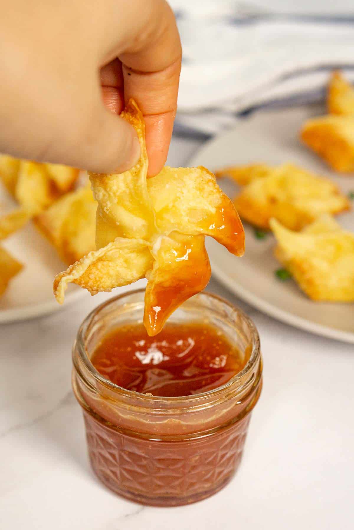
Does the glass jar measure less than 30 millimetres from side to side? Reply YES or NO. NO.
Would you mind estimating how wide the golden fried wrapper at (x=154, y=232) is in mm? 64
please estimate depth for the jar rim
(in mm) 352
